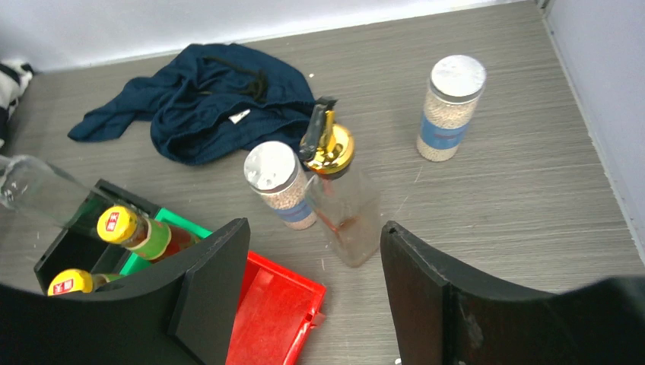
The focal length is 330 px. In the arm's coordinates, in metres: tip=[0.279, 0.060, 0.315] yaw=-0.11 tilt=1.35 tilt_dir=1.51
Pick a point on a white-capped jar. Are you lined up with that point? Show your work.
White-capped jar: pixel (458, 75)
Going straight down, the gripper lands at: (359, 307)
Gap right in the picture ≈ 0.128 m
Gap up in the picture ≈ 0.213 m
Picture right, in the arm's axes = (cos(yaw), sin(yaw)) = (cos(-0.11), sin(-0.11)) = (0.994, -0.110)
Picture up, in the arm's axes = (-sin(yaw), cos(yaw)) = (0.110, 0.994)
Move = gap right · picture right + gap up · picture up = 0.128 · (0.994, -0.110) + 0.213 · (0.110, 0.994) = (0.151, 0.198) m
New position = tip + move = (0.279, 0.060) + (0.151, 0.198) = (0.430, 0.258) m
Length of the move = √(0.151² + 0.198²) = 0.249 m
Lined up (within 0.02 m)? 0.249 ≥ 0.02, so no
